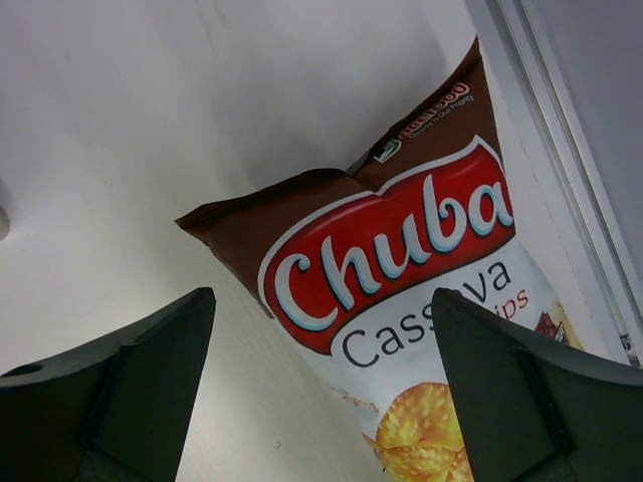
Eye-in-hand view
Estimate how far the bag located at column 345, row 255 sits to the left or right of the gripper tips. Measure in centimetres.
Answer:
right: 1.1 centimetres
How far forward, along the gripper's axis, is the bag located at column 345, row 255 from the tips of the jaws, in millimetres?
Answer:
28 millimetres
